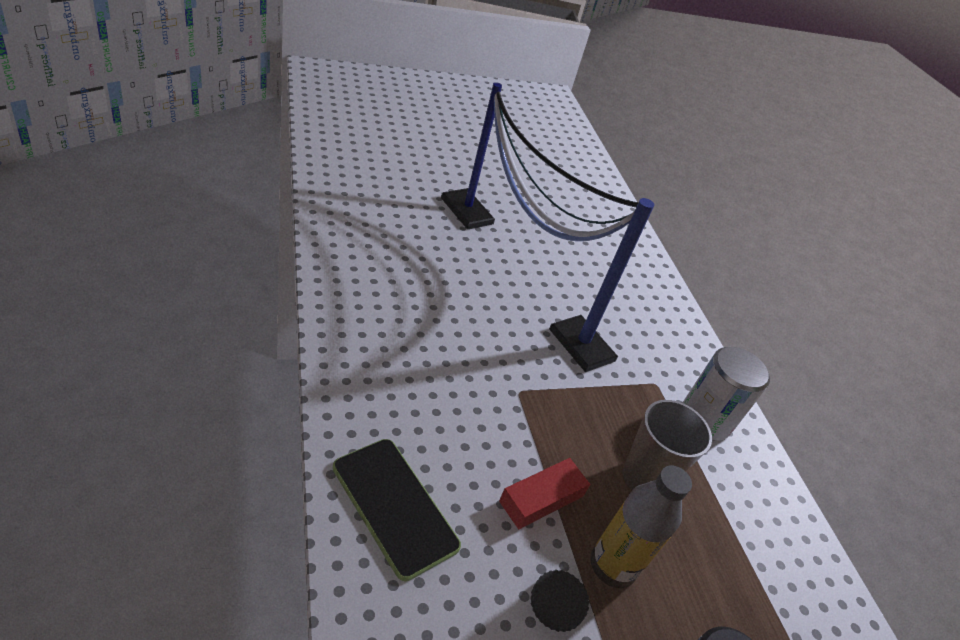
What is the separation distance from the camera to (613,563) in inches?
28.00

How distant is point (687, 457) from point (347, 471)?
1.211ft

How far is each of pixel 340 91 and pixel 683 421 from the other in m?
0.942

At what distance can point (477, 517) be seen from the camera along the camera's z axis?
2.498ft

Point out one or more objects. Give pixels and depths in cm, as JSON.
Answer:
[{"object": "block", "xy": [543, 493], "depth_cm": 76.7}, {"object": "phone", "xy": [396, 509], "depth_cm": 73.8}]

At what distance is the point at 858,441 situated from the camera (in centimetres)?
234.0

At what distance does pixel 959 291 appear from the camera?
318.0 centimetres

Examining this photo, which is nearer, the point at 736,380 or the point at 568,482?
the point at 568,482

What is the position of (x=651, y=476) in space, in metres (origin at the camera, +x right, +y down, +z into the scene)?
(0.196, 0.179, 0.792)

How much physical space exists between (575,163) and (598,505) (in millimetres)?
762

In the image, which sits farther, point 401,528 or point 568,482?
point 568,482

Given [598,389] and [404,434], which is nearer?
[404,434]

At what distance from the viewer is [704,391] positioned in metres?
0.880

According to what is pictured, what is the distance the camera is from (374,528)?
28.25 inches

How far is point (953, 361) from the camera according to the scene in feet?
9.127

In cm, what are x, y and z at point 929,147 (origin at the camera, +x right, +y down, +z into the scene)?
(281.5, -108.0, 435.0)

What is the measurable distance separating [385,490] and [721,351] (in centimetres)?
45.0

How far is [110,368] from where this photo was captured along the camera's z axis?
1.918 m
